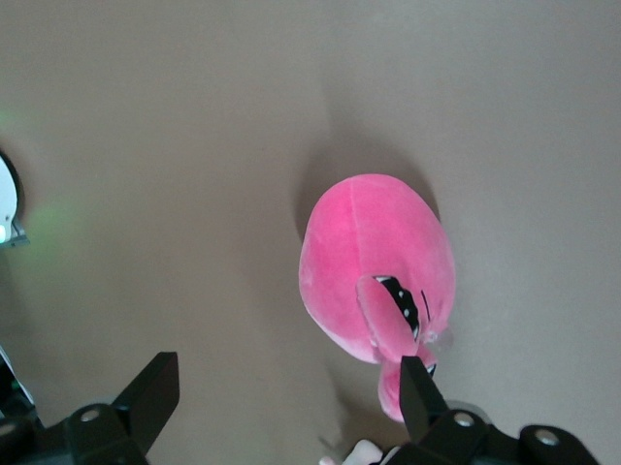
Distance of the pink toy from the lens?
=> 289 mm
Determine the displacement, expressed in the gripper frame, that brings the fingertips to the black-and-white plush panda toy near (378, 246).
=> no black-and-white plush panda toy in this image
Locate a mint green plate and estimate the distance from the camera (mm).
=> not visible
